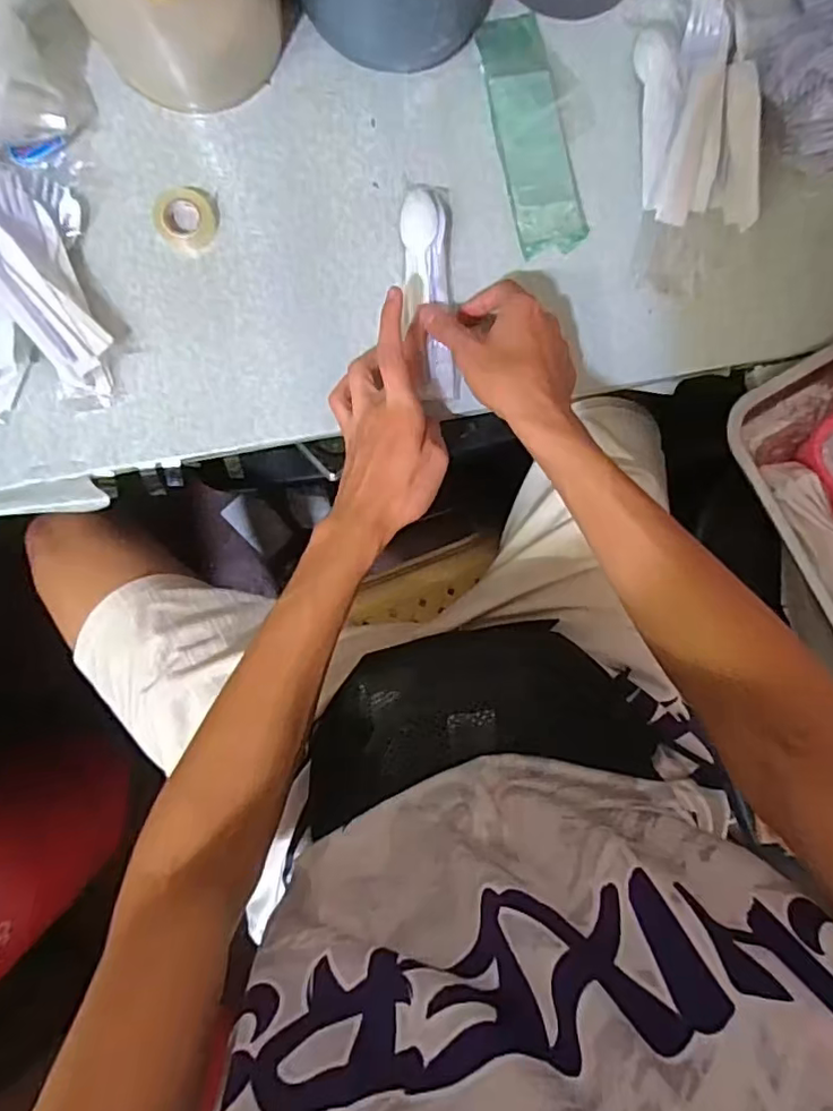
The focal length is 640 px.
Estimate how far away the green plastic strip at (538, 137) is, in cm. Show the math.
Edge pixels: (504, 17), (557, 252)
True size ≈ 20.2 cm
Apparent size = √((557 - 504)² + (252 - 17)²) = 241 px
Depth = focal length × true size / apparent size = 640 × 20.2 / 241 = 53.6 cm
